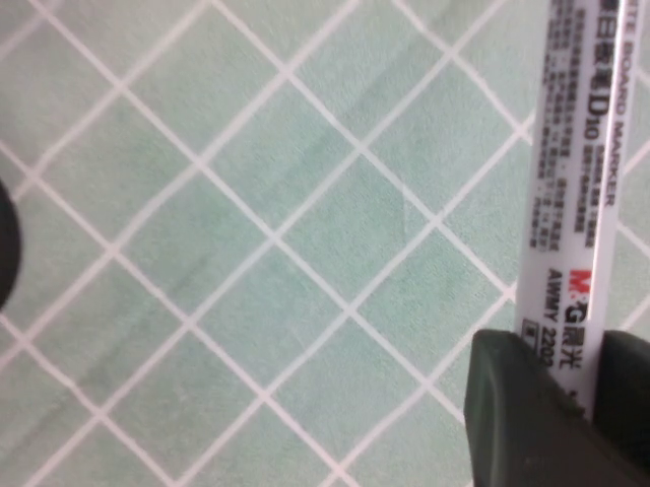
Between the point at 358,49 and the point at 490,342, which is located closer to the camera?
the point at 490,342

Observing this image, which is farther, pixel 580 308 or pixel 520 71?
pixel 520 71

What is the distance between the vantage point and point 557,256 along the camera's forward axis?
11.2cm

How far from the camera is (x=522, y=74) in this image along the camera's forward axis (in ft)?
0.76

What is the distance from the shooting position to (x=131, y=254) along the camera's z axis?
228 mm

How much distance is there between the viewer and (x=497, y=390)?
8.9cm

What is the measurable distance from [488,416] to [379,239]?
0.482 feet

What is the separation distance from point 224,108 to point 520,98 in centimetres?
11.0

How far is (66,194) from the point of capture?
0.23 metres

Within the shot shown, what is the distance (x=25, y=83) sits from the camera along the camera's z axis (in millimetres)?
225

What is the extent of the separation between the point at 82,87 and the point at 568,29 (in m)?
0.18

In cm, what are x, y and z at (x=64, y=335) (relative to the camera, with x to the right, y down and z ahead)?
(-9.3, 3.1, 22.6)

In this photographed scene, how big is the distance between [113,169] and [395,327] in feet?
0.39

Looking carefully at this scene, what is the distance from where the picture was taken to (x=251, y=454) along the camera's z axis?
0.750 ft

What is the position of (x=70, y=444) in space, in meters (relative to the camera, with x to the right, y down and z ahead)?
(-0.090, 0.070, 0.225)

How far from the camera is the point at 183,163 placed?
0.747ft

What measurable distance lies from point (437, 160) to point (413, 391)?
0.09m

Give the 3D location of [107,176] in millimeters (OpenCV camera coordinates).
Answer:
(-77, -28, 226)

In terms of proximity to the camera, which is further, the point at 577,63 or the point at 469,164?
the point at 469,164

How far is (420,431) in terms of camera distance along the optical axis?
0.23 meters

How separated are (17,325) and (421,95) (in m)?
0.17
